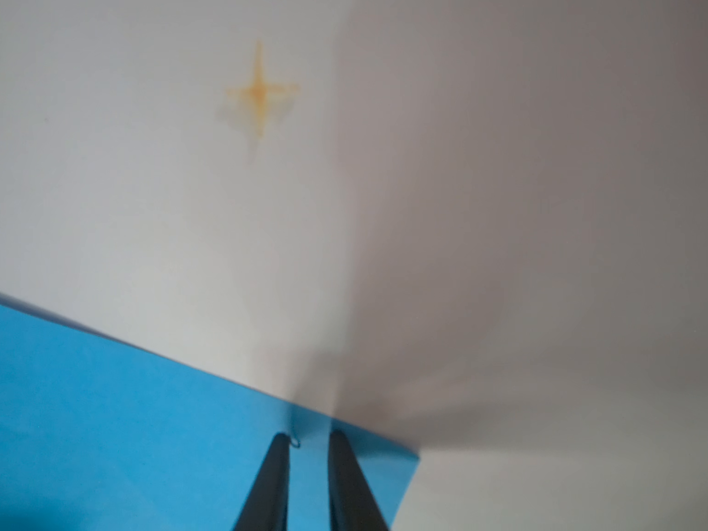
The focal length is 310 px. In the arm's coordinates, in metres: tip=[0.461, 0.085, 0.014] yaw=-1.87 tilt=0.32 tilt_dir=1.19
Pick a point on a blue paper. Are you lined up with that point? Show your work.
Blue paper: at (120, 439)
Spot straight below the gripper: (316, 427)
Error right in the picture ≈ -0.088 m
Error up in the picture ≈ -0.037 m
Picture right, in the arm's axes = (cos(yaw), sin(yaw)) = (cos(-1.87), sin(-1.87)) = (-0.295, -0.956)
Picture up, in the arm's axes = (-sin(yaw), cos(yaw)) = (0.956, -0.295)
Move = error right × picture right + error up × picture up = -0.088 × (-0.295, -0.956) + (-0.037) × (0.956, -0.295) = (-0.009, 0.095) m
Target = tip + move = (0.461, 0.085) + (-0.009, 0.095) = (0.452, 0.180) m
Length of the move = √((-0.009)² + 0.095²) = 0.095 m
Lined up (within 0.02 m)? 0.095 ≥ 0.02, so no
